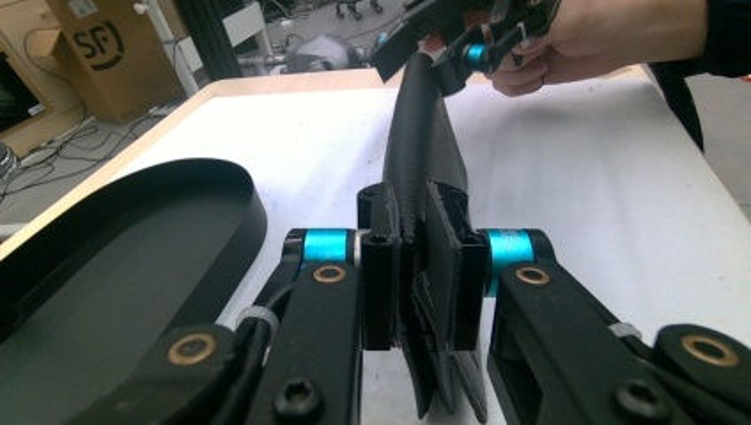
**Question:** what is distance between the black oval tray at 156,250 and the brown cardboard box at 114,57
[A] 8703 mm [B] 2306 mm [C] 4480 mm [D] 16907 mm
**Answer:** B

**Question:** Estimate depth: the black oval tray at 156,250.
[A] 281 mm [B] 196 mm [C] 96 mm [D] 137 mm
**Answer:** A

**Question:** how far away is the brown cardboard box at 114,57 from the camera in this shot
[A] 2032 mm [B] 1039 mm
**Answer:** A

